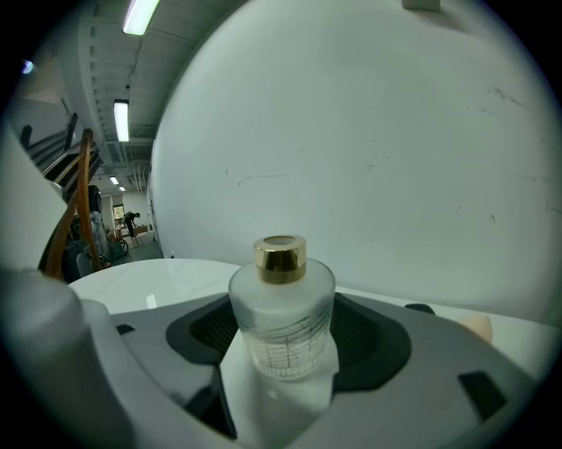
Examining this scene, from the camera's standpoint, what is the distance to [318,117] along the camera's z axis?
0.534ft

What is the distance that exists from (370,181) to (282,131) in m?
0.17

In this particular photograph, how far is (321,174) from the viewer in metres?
0.18

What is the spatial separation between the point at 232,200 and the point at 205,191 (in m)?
0.16

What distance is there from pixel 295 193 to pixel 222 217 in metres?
0.24

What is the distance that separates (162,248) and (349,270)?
2.99 metres

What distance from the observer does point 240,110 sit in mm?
249

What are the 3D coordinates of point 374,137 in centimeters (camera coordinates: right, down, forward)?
(11.4, -11.3, 13.0)

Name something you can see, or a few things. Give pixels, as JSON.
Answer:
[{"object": "bottle", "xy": [284, 324]}]

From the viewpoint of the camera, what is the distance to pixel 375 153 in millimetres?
134

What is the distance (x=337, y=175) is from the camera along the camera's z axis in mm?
169

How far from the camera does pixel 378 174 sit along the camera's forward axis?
0.14 meters

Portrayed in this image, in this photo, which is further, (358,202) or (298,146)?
(298,146)

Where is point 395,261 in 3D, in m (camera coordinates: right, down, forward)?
(0.148, 0.048, 0.143)

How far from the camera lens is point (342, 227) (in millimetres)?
179

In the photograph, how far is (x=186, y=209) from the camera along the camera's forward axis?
55.4 centimetres

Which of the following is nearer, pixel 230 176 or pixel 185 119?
pixel 230 176

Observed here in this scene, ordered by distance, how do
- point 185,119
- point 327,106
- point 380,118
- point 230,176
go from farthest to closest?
point 185,119 → point 230,176 → point 327,106 → point 380,118
